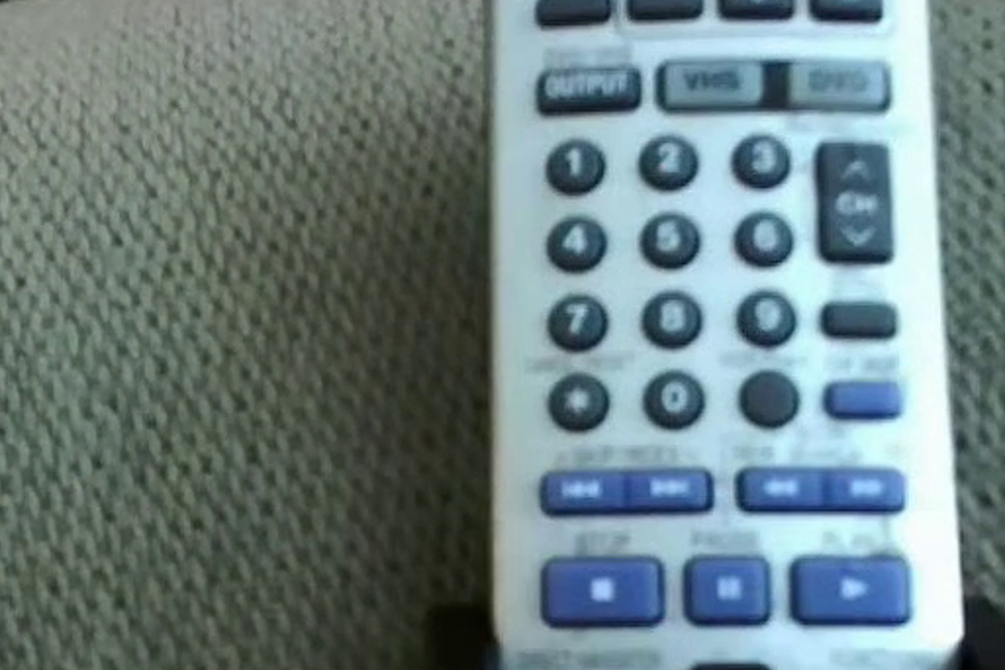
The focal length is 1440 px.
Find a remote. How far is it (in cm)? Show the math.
Pixel: (721, 386)
Edges: (493, 425), (948, 408)
Span in pixels = √((948 − 493)² + (425 − 408)²) = 455 px
Physical span ≈ 4.8 cm
Depth = focal length × physical span ÷ span in pixels = 1440 × 4.8 ÷ 455 = 15.2 cm
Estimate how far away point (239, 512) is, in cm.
17.4
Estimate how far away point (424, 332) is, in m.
0.179
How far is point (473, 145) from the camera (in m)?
0.189
